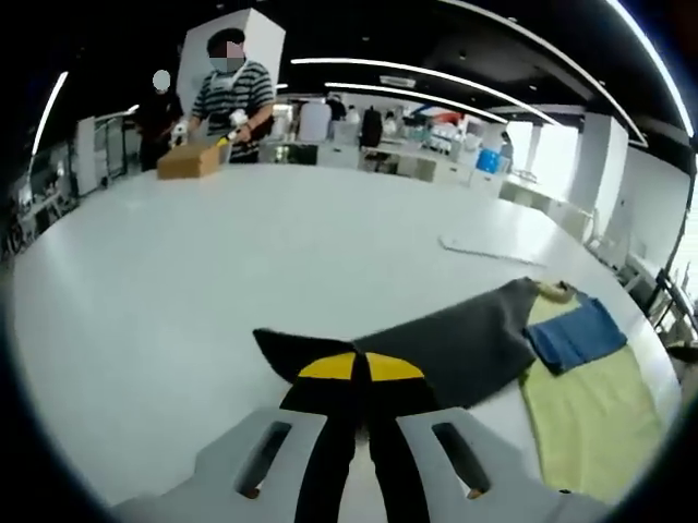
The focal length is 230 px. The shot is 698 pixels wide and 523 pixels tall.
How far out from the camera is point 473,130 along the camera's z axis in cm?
440.1

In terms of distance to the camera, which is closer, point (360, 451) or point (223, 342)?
point (360, 451)

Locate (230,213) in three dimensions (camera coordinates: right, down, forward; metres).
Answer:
(-0.287, -0.100, 0.455)

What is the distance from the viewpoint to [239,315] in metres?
0.233

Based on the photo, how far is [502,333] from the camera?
0.219 meters

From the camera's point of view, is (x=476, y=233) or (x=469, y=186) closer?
(x=476, y=233)

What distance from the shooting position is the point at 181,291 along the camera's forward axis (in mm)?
243

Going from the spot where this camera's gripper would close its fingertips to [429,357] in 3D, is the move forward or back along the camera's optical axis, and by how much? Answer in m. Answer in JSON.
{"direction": "forward", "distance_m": 0.079}

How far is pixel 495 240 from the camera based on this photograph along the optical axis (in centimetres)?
49.2

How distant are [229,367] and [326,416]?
0.170 metres

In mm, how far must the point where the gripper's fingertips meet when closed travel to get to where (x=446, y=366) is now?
125

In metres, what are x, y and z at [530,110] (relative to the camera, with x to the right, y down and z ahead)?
(3.864, -3.319, 3.304)

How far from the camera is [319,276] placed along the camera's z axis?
0.311 m

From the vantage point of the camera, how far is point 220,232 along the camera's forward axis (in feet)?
1.249

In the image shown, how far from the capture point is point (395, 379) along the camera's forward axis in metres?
0.090

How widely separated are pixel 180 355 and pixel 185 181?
31.64 inches

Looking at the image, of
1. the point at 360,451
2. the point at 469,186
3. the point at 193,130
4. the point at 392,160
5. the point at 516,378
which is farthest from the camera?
the point at 392,160

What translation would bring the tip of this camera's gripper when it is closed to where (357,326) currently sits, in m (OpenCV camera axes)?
(0.001, 0.024, 0.119)

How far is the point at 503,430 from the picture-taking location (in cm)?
13.8

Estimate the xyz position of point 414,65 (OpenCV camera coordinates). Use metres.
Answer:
(1.164, -3.994, 3.472)

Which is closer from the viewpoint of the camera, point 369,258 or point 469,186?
point 369,258

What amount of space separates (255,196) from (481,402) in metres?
0.627

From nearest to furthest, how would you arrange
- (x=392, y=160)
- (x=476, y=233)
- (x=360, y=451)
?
1. (x=360, y=451)
2. (x=476, y=233)
3. (x=392, y=160)

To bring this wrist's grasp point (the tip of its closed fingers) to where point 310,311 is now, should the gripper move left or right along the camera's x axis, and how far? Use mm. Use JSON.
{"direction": "left", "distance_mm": 53}

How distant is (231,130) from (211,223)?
0.981 metres

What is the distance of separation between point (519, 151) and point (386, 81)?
148.67 inches
